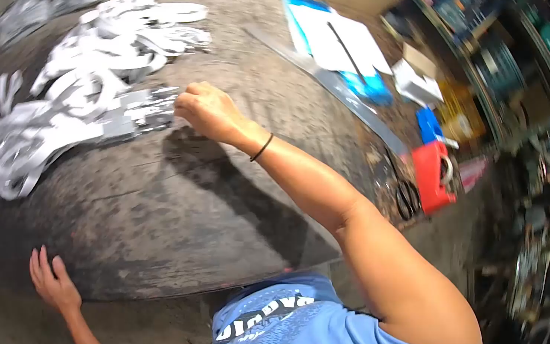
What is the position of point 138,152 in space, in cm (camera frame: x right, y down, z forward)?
(-27.0, -3.9, 39.6)

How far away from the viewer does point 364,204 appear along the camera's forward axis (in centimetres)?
31.2

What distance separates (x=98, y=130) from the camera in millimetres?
340

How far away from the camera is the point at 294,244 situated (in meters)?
0.446

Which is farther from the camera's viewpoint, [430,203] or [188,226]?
[430,203]

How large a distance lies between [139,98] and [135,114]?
43 mm

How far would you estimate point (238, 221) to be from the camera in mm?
428

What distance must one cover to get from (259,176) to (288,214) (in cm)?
9.8

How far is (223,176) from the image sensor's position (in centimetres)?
44.6

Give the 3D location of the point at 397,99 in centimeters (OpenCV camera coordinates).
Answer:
(45.8, -26.4, 72.4)

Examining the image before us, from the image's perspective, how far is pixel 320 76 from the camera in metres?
0.616

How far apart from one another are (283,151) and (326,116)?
0.290m

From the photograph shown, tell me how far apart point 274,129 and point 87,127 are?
413mm

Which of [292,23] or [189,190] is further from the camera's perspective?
[292,23]

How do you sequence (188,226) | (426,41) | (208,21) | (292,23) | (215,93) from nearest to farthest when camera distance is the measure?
(215,93), (188,226), (208,21), (292,23), (426,41)

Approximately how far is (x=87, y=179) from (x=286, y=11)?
30.44 inches

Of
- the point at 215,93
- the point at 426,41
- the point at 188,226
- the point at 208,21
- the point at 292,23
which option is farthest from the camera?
the point at 426,41

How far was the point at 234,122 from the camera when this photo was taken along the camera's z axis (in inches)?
13.49

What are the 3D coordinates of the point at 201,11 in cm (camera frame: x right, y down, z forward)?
(-20.5, -47.7, 52.9)

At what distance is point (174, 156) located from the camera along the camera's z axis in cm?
42.1

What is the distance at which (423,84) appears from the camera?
0.729 m

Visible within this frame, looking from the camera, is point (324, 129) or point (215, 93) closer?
point (215, 93)

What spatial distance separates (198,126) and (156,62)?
0.833ft
